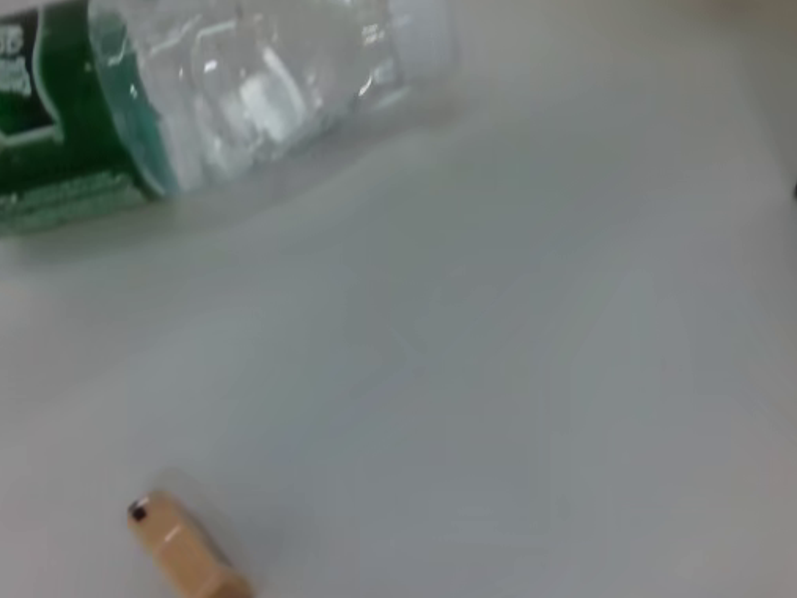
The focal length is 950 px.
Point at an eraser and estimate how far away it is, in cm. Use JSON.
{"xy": [190, 557], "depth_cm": 23.0}
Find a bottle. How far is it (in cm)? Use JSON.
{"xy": [179, 81], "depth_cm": 26.2}
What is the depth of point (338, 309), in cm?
27.7
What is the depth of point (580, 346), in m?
0.262
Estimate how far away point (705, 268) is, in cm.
26.8
